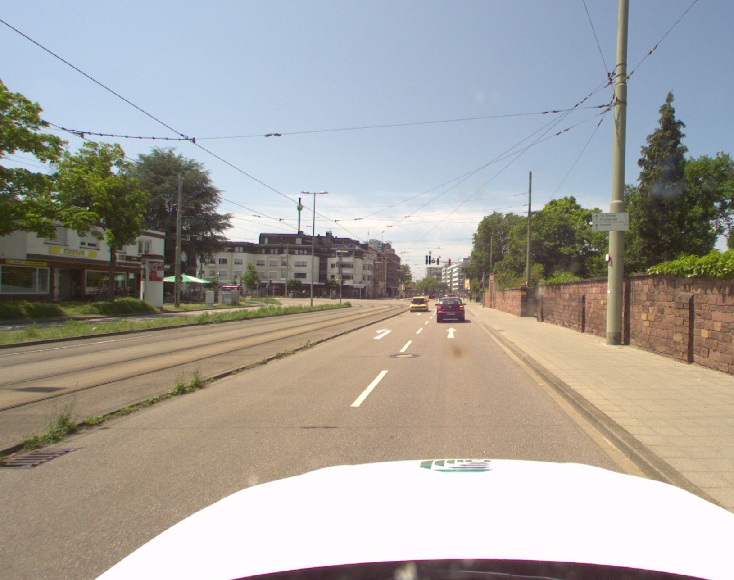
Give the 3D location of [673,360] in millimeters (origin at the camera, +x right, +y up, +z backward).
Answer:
(6429, -1450, -8083)

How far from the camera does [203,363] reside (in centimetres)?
1014

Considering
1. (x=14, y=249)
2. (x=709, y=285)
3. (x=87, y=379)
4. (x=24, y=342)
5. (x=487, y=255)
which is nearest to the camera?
(x=709, y=285)

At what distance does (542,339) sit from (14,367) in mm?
12328

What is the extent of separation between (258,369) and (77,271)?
1501 inches

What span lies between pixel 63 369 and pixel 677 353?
12.3 meters

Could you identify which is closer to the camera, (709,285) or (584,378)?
(584,378)

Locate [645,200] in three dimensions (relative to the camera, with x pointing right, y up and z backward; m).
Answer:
(14.03, 4.48, -19.73)

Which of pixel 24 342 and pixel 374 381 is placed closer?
pixel 374 381

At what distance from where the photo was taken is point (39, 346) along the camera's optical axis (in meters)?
13.2

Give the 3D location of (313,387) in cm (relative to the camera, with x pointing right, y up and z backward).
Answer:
(-79, -158, -744)

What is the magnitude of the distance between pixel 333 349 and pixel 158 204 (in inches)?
1951

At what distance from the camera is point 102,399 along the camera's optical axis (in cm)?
686

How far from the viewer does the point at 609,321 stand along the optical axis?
1105 centimetres

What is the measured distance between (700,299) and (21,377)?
12499 mm

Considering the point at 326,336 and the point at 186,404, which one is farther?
the point at 326,336

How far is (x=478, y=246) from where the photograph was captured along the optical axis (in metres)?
63.3

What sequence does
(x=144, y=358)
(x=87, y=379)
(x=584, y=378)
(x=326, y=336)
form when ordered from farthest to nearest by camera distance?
1. (x=326, y=336)
2. (x=144, y=358)
3. (x=87, y=379)
4. (x=584, y=378)

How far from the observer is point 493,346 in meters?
12.1

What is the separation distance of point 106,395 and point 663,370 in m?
8.95

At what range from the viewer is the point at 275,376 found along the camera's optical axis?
8.62 meters

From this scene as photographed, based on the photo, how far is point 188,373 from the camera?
27.2 ft

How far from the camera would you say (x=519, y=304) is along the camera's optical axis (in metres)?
28.0
